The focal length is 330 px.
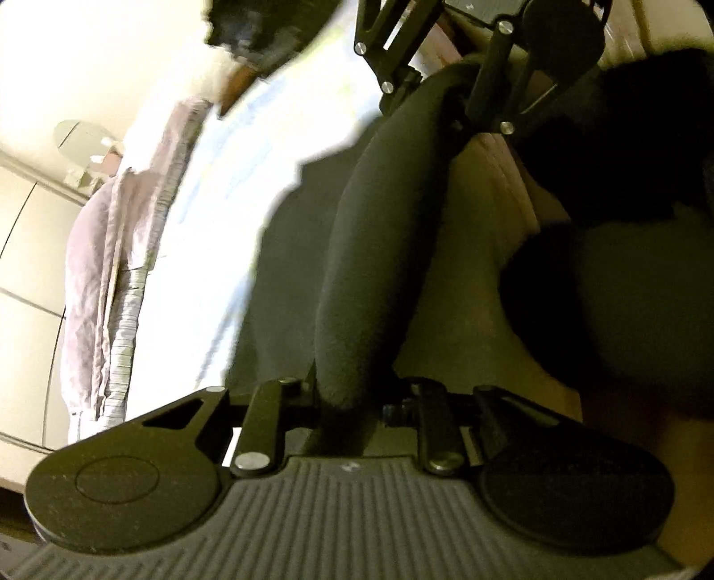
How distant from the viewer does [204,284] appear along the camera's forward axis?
46.4 cm

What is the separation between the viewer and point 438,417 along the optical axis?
0.253 feet

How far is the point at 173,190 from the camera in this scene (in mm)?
917

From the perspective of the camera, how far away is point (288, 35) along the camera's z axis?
1.919 ft

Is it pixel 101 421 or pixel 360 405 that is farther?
pixel 101 421

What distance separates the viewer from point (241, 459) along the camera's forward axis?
0.195 ft

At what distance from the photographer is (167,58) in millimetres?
1087

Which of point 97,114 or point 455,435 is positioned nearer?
point 455,435

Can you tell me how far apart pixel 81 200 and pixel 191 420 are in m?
2.554

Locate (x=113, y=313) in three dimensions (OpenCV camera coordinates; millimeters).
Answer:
(-658, 76, 719)

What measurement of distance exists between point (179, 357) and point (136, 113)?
5.300 feet

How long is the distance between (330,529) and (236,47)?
3.095 ft

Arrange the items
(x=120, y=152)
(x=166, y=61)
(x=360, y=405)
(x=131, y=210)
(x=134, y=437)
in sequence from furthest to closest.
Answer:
(x=120, y=152), (x=166, y=61), (x=131, y=210), (x=360, y=405), (x=134, y=437)

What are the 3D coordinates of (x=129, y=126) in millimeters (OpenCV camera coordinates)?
(-1260, -880, 1364)

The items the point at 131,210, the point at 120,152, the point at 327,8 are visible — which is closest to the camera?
the point at 327,8

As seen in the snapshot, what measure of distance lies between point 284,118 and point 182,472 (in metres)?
0.517

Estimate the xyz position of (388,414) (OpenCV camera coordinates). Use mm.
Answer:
(10, 40, 96)

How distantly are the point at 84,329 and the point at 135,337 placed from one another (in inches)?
6.47

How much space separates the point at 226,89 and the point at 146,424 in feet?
3.752

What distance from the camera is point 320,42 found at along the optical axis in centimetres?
51.2

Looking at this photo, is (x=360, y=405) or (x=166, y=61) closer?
(x=360, y=405)

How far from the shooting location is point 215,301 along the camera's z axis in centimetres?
40.9

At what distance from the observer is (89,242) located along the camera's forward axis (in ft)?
2.399
